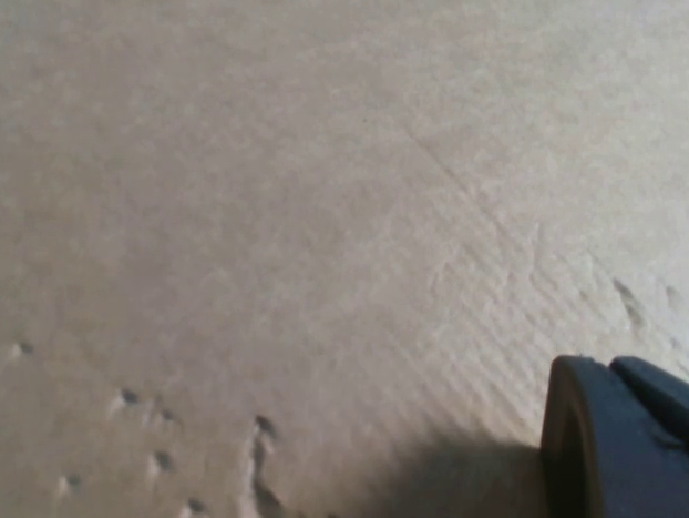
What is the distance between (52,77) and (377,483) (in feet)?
0.285

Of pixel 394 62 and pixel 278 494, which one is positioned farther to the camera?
pixel 394 62

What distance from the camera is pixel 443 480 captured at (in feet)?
0.314

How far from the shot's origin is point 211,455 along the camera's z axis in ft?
0.287

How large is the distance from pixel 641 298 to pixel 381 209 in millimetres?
54

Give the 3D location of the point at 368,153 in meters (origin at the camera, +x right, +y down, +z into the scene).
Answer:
(0.005, -0.020, 0.130)

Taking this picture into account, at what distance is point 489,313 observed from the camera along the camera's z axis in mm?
117

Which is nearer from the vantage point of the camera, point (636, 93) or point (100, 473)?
point (100, 473)

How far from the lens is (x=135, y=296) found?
0.098 metres

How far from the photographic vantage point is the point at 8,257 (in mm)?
96

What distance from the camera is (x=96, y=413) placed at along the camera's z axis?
0.086 metres

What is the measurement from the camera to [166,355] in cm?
9.4

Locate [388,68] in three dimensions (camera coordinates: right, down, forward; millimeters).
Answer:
(10, -42, 148)

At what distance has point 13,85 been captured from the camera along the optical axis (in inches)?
4.52

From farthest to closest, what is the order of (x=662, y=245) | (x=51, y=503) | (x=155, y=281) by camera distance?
(x=662, y=245)
(x=155, y=281)
(x=51, y=503)

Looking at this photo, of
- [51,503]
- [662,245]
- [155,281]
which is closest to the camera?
[51,503]

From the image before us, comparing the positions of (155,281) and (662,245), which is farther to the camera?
(662,245)

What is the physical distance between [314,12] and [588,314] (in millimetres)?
88

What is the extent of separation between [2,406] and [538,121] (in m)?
0.122

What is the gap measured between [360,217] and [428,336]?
2.5cm

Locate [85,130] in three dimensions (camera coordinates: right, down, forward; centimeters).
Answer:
(-4.3, -2.1, 11.3)

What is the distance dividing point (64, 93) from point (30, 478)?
0.066 m

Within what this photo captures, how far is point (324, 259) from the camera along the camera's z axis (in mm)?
112
